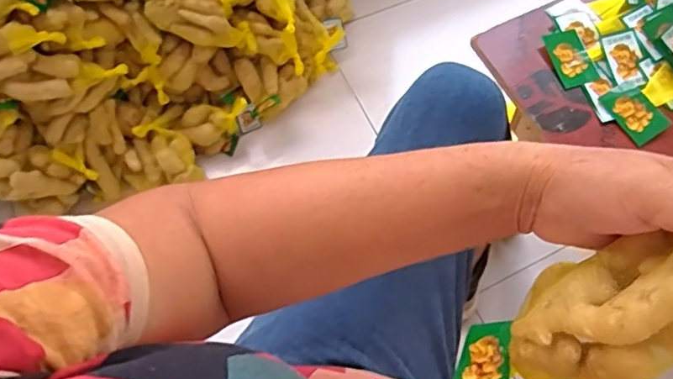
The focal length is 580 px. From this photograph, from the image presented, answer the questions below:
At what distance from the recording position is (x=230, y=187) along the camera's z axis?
13.48 inches

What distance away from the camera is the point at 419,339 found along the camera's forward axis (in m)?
0.476

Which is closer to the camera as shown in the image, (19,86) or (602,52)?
(602,52)

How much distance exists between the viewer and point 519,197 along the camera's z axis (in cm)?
28.7

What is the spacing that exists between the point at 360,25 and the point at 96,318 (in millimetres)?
986

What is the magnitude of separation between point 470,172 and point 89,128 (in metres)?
0.813

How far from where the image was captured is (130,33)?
940 millimetres

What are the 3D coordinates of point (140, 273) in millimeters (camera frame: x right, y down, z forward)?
(-90, 39, 289)

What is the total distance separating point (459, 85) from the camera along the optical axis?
1.675 feet

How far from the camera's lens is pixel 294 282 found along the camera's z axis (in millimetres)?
338

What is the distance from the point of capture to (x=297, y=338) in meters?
0.463

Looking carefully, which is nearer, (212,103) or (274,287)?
(274,287)

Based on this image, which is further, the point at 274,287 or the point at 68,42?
the point at 68,42

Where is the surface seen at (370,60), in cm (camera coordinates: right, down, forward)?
(7.1, -25.7, 114.1)

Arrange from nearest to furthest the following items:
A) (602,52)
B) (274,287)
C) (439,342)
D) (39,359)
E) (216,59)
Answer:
(39,359), (274,287), (439,342), (602,52), (216,59)

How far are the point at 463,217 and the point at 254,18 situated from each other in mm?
791

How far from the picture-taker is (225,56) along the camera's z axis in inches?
40.24

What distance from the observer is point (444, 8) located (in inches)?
46.77

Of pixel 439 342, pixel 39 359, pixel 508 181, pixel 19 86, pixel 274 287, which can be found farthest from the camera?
pixel 19 86

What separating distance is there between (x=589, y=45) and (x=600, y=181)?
1.151ft

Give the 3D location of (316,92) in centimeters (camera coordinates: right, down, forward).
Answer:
(-3.6, -18.8, 111.8)

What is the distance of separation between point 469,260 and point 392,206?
229mm

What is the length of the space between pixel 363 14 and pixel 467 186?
94.5 centimetres
